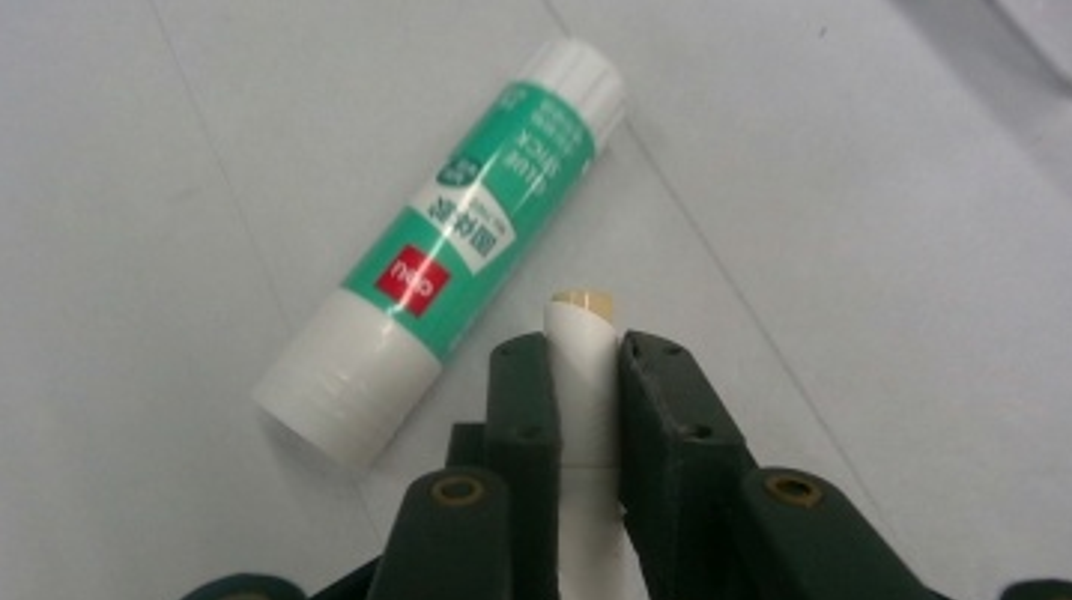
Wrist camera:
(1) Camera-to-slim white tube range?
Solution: About 93 mm.
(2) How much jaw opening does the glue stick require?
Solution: That'd be about 23 mm.
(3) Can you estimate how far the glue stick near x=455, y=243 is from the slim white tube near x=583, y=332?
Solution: Somewhere around 38 mm.
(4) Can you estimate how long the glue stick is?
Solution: It comes to about 96 mm.
